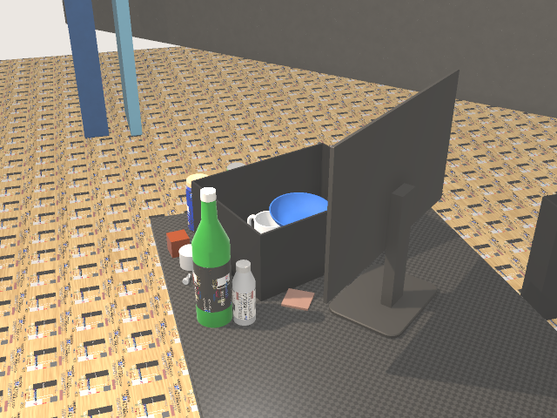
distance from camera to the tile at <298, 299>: 1.5 metres
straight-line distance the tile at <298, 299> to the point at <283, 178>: 0.4 metres
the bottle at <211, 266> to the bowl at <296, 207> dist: 0.4 metres
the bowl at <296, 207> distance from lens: 1.6 metres
